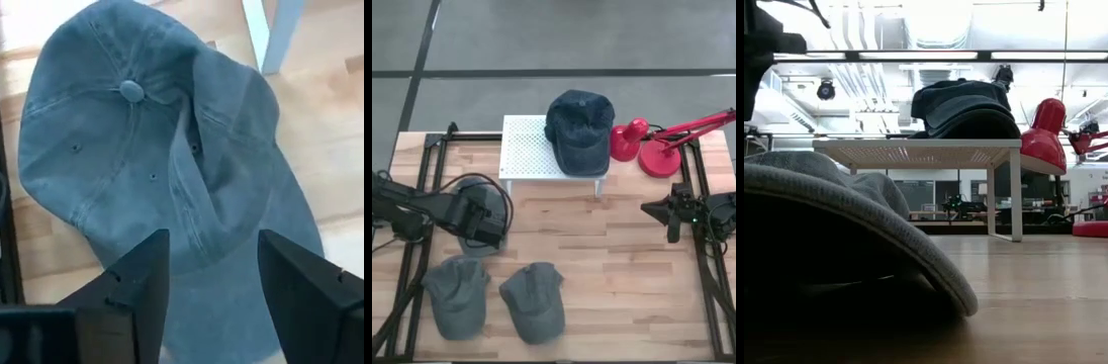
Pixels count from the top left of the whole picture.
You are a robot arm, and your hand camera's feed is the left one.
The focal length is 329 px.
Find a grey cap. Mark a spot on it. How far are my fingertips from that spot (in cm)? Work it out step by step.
Where the fingertips would meet: at (215, 242), depth ~ 11.0 cm
Grey cap: at (141, 151), depth ~ 23.7 cm
Ahead = object depth - fingertip depth = 23.7 - 11.0 = 12.7 cm
Right of the fingertips ~ -4.1 cm
Down from the fingertips ~ -4.4 cm
Straight-line distance = sqrt(ahead**2 + right**2 + down**2) = sqrt(12.7**2 + (-4.1)**2 + (-4.4)**2) = 14.1 cm
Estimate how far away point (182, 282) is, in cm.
23.7
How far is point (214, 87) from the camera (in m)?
0.21
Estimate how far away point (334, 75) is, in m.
0.28
